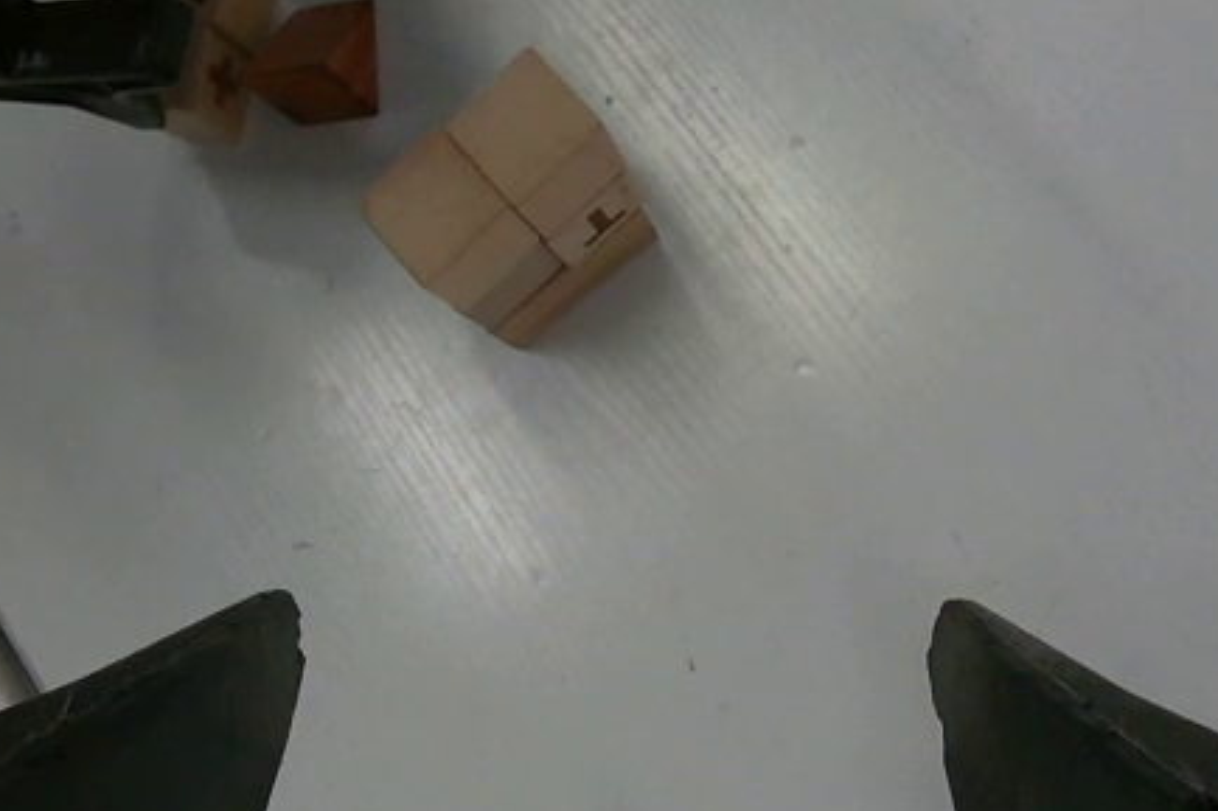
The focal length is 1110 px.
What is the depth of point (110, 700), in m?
0.104
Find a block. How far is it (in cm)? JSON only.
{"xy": [312, 68], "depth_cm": 33.8}
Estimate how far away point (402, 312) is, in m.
0.368
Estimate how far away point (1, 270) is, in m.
0.398
